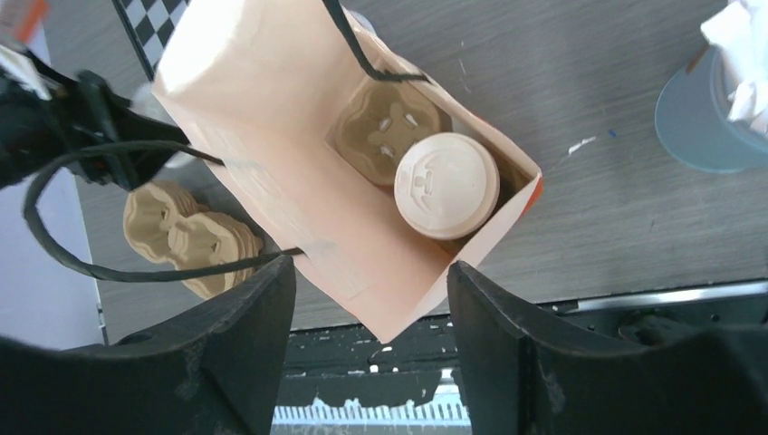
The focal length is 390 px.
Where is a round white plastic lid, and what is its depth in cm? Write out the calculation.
Position in the image: (446, 177)
Edges: (409, 223), (484, 148)
Apparent size = √((484 − 409)² + (223 − 148)²) = 106 px
Real size ≈ 8.7 cm
Depth = focal length × real size / apparent size = 390 × 8.7 / 106 = 32.0 cm
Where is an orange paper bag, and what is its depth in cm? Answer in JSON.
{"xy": [260, 79], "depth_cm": 30.1}
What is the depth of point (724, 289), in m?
0.348
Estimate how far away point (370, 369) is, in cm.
49.8
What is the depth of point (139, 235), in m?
0.561
